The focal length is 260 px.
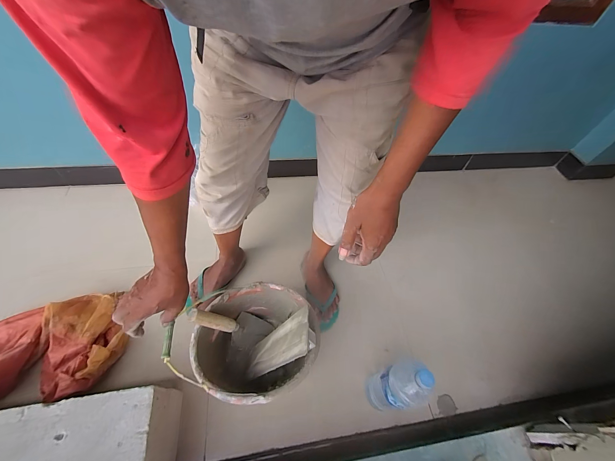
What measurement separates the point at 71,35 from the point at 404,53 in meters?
0.40

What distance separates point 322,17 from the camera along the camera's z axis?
23.1 centimetres

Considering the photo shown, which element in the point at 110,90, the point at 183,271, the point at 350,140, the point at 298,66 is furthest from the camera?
the point at 350,140

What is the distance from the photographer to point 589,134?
50.80 inches

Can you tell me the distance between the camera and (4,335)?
0.73 metres

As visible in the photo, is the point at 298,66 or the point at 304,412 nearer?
the point at 298,66

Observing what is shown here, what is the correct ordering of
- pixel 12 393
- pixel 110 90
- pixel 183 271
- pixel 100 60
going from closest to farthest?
pixel 100 60, pixel 110 90, pixel 183 271, pixel 12 393

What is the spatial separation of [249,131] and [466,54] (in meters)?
0.36

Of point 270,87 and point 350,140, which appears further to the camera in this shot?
point 350,140

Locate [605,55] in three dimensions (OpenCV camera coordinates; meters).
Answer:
(1.303, -0.765, 1.155)

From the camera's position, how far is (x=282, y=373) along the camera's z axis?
70.5cm

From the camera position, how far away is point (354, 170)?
55.3 cm

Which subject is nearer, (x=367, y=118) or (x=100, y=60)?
(x=100, y=60)

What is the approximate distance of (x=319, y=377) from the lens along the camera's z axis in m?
0.81

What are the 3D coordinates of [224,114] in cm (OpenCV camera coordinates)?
(-15.2, -21.4, 48.5)

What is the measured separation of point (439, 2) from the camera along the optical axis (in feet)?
0.90

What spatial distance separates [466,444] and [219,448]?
1.931ft

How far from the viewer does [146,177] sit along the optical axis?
344 mm

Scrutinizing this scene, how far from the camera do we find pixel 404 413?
0.71 metres

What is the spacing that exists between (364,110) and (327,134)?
9.4cm

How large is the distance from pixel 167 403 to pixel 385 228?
61.8cm

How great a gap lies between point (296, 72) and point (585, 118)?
5.444ft

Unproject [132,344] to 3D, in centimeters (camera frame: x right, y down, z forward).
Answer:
(-50.9, 33.2, 76.8)
